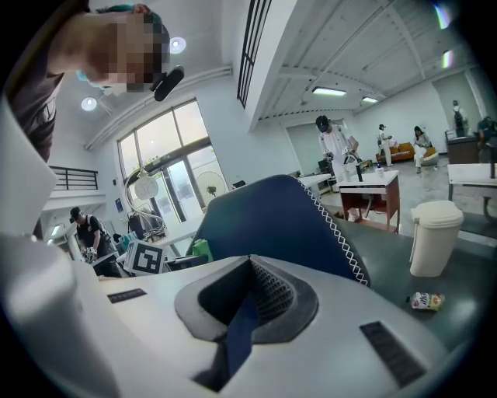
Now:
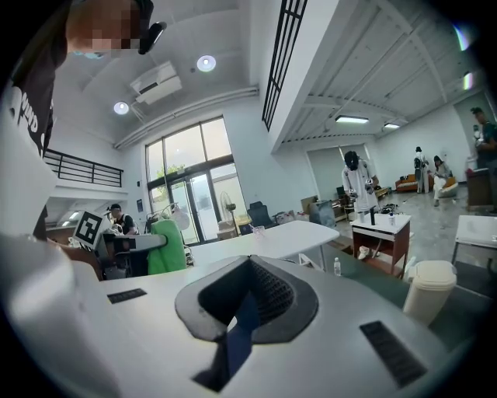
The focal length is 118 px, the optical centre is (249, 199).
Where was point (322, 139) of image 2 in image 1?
[300, 115]
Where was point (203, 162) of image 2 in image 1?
[179, 148]
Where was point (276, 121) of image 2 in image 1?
[251, 97]
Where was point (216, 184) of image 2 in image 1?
[195, 170]
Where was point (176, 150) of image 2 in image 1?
[150, 142]
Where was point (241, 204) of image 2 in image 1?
[223, 186]
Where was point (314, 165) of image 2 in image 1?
[294, 141]
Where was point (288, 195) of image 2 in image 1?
[270, 171]
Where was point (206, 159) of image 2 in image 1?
[182, 145]
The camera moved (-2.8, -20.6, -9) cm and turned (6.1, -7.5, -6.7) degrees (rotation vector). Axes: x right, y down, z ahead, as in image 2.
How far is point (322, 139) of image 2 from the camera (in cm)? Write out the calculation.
Same point in image 1: (300, 115)
Lens distortion: too large to triangulate
Estimated depth ≈ 354.6 cm
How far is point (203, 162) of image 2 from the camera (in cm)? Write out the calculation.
Same point in image 1: (179, 148)
Lens distortion: too large to triangulate
Estimated depth ≈ 373.5 cm
